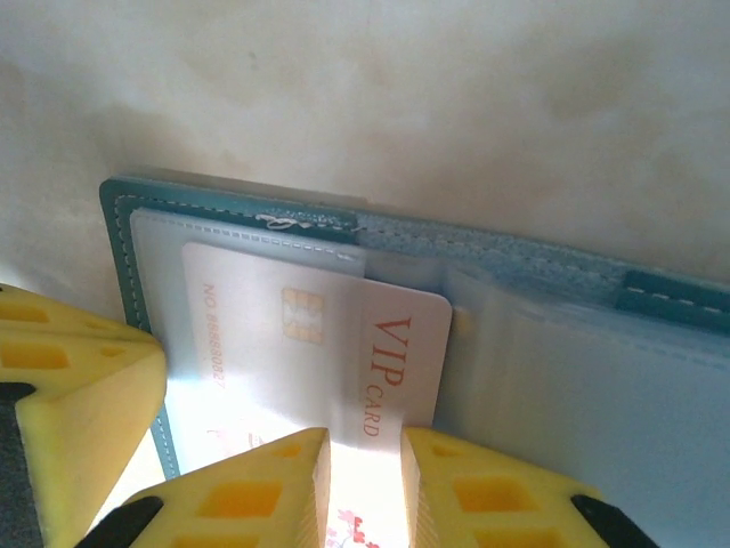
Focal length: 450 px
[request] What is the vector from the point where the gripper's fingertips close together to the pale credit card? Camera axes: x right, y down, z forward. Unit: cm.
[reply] (-1.3, -2.2, -0.3)
